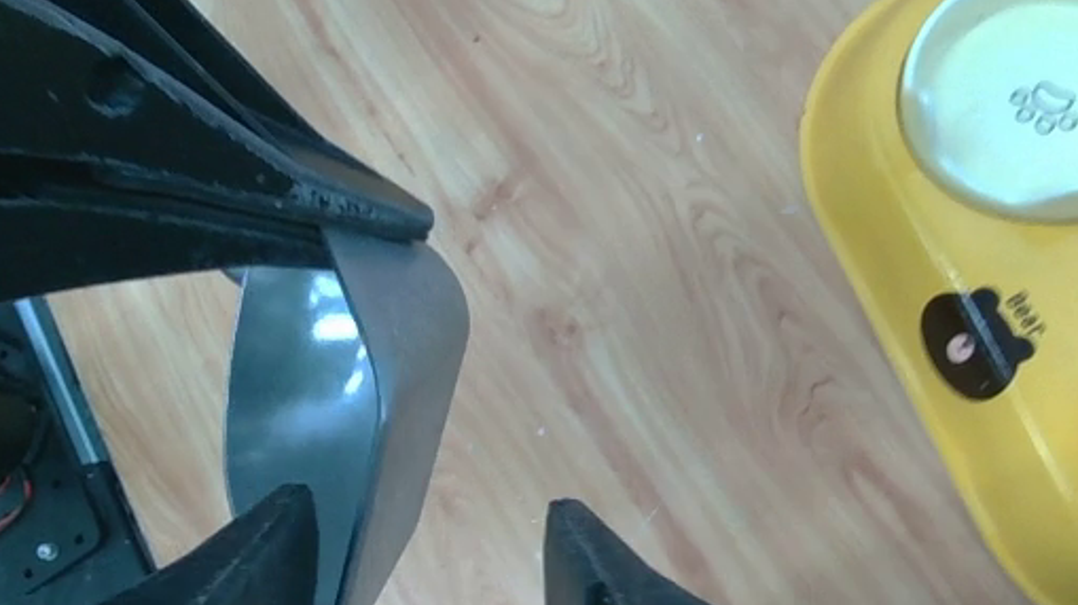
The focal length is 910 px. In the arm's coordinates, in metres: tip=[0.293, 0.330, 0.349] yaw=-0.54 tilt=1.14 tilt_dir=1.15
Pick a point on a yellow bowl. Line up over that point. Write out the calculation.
Yellow bowl: pixel (1055, 282)
Spot straight below the gripper: (624, 587)
Gap right in the picture ≈ 0.198 m
Gap up in the picture ≈ 0.127 m
Picture right, in the arm's axes = (cos(yaw), sin(yaw)) = (cos(-0.54), sin(-0.54)) = (0.858, -0.514)
Picture up, in the arm's axes = (-sin(yaw), cos(yaw)) = (0.514, 0.858)
Move = gap right · picture right + gap up · picture up = 0.198 · (0.858, -0.514) + 0.127 · (0.514, 0.858) = (0.235, 0.007) m
Goal = tip + move = (0.293, 0.330) + (0.235, 0.007) = (0.528, 0.337) m
Length of the move = √(0.235² + 0.007²) = 0.235 m
Lined up before the move (within 0.02 m)? 0.235 ≥ 0.02, so no
